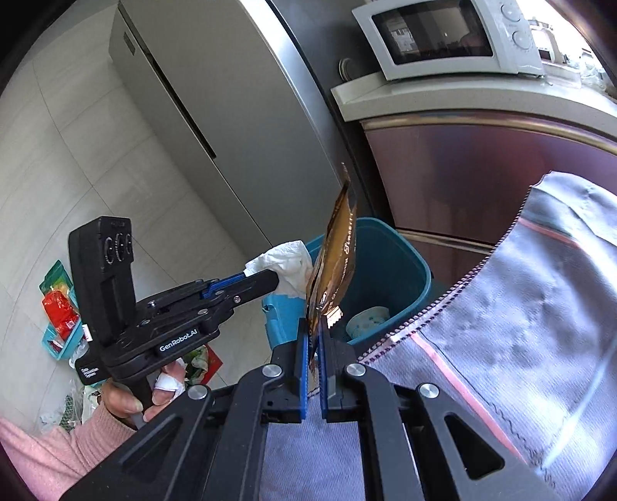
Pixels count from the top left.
How far apart, point to point, are the spot at pixel (348,254) and the spot at pixel (360,232), in mm? Roughly 260 mm
How far apart, point to point, are the spot at pixel (405,181) and the spot at pixel (381,234), in mm? Roughly 258 mm
How far apart, point to point, are the spot at pixel (356,94) and the spot at pixel (429,239), in mm? Roughly 430 mm
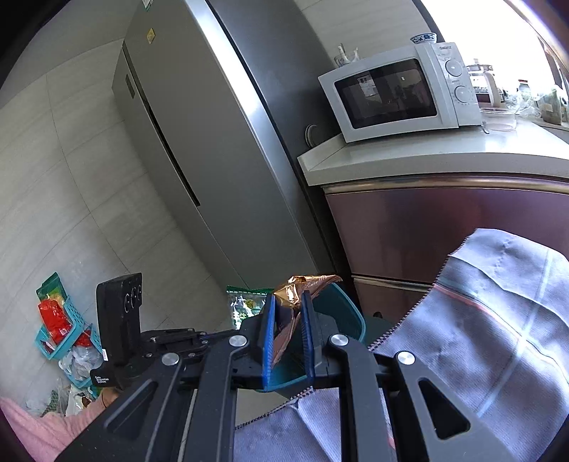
How far apart, point to point, are the spot at pixel (401,278) and the spot at pixel (405,341), in mm? Roughly 462 mm
How far apart, point to point, are the spot at pixel (406,126) and the spot at pixel (199,91), in mm? Roughly 580 mm
How far apart, point to point, are the spot at pixel (417,285) and the spot at pixel (142,89), in mm? Roughly 1241 mm
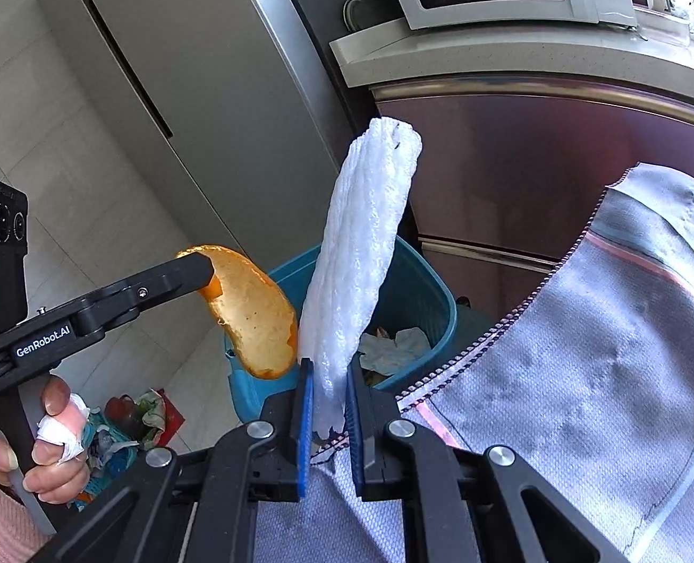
How far apart, point to point, are the spot at pixel (378,442) and the spot at pixel (347,482), in mm? Roughly 70 mm
How far apart, point to point, are the spot at pixel (516,136) and the spot at pixel (345,268), in mm? Roughly 414 mm
How far apart, point to point, are the spot at pixel (56,267) and the spot at pixel (333,54), in mm? Roughly 1152 mm
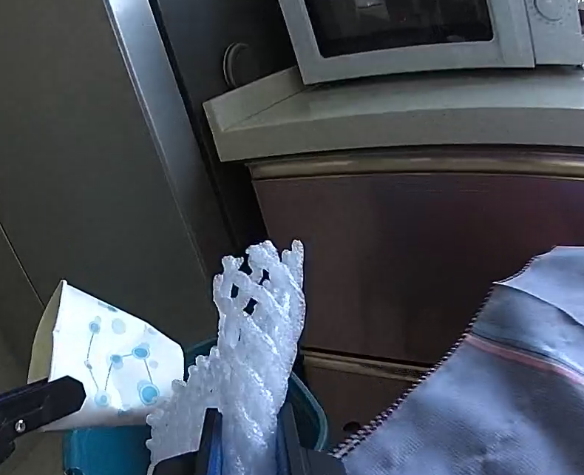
How far apart, point to point, are the spot at pixel (119,71) and the spot at pixel (325,113), in mm? Roughly 254 mm
How far apart, point to point, are the spot at pixel (393,300) and the spot at pixel (66,52), in mm? Roughly 551 mm
How far apart, point to point, are the spot at pixel (247,29) and the spot at pixel (483,461), in mm? Roughly 702 mm
